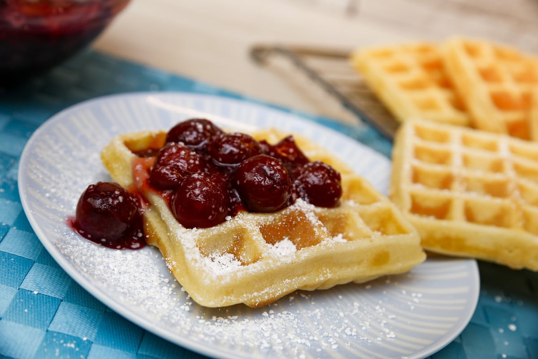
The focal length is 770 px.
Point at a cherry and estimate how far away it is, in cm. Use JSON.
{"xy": [105, 212], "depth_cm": 27.5}
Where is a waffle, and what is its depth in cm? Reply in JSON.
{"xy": [276, 235], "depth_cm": 29.8}
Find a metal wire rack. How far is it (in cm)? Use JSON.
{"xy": [334, 80], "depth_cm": 49.6}
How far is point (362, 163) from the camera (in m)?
0.39
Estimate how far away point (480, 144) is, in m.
0.41
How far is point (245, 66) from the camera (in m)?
0.50
